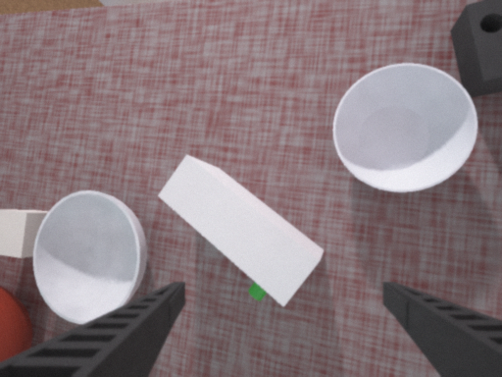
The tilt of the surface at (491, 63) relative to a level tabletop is 0 degrees.
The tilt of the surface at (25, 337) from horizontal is 55 degrees.
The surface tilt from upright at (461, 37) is 0 degrees.
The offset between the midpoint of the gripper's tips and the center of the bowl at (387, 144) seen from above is 128 mm.
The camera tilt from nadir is 17 degrees.
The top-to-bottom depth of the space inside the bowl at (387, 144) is 34 mm.
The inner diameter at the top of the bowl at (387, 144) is 95 mm.
